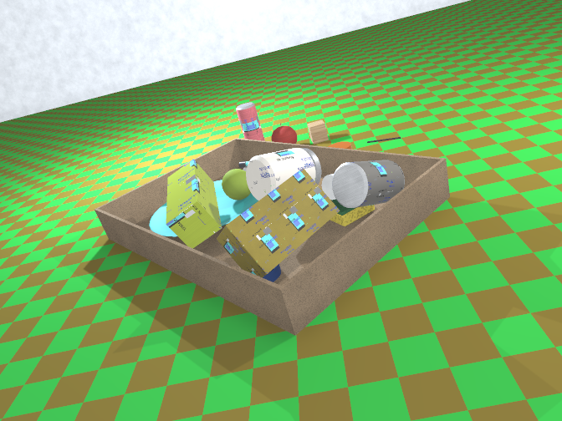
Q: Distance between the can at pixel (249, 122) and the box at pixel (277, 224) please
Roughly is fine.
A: 645 millimetres.
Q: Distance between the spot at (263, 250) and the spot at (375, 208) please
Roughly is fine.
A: 279 millimetres.
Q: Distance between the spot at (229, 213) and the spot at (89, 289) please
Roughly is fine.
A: 303 millimetres.
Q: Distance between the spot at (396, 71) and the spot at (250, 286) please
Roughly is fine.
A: 1383 millimetres.
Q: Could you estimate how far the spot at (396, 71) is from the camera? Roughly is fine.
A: 1763 millimetres.
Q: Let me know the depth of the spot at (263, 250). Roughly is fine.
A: 659 millimetres.
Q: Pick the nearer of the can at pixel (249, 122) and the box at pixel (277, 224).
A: The box.
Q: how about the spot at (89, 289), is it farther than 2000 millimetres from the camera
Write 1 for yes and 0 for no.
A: 0
